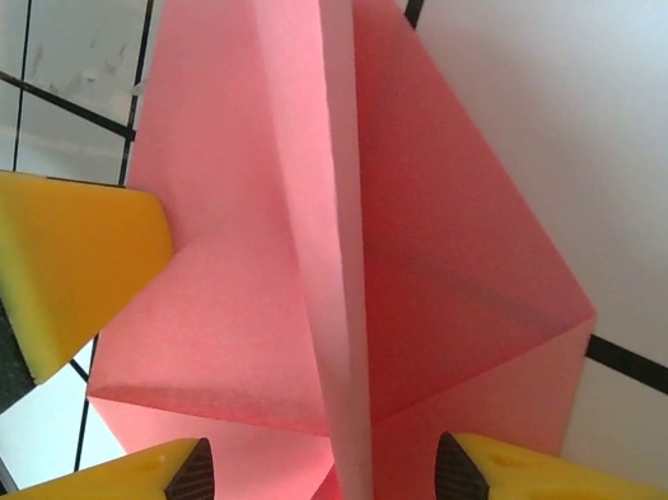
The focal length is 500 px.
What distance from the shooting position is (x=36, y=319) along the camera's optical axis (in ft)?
0.246

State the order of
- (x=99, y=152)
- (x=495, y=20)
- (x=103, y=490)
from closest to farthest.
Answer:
(x=103, y=490), (x=495, y=20), (x=99, y=152)

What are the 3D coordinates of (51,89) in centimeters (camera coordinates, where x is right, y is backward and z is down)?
(-12.0, -21.0, -6.8)

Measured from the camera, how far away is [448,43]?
0.099m

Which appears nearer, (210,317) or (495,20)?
(495,20)

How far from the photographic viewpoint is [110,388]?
184mm

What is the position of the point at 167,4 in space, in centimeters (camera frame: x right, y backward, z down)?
(-5.0, -15.3, -7.4)

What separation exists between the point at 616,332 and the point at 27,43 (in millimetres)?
256

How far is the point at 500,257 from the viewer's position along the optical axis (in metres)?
0.093

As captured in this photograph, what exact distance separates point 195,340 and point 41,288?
7.6cm

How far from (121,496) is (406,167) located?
7.7cm

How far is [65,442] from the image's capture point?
0.213 metres

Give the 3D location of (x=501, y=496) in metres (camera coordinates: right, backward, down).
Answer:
(0.022, -0.065, 0.033)

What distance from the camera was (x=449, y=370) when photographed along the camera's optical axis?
0.325 feet

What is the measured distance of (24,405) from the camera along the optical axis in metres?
0.241

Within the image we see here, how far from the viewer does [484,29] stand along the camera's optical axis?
0.095 m

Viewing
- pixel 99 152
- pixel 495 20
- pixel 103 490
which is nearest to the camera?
pixel 103 490

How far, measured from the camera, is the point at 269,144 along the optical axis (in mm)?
123

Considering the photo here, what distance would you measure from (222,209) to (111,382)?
0.094m

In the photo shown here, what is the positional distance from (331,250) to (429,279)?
21mm

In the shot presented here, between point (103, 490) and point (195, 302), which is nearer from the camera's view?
point (103, 490)

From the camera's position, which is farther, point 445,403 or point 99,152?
point 99,152
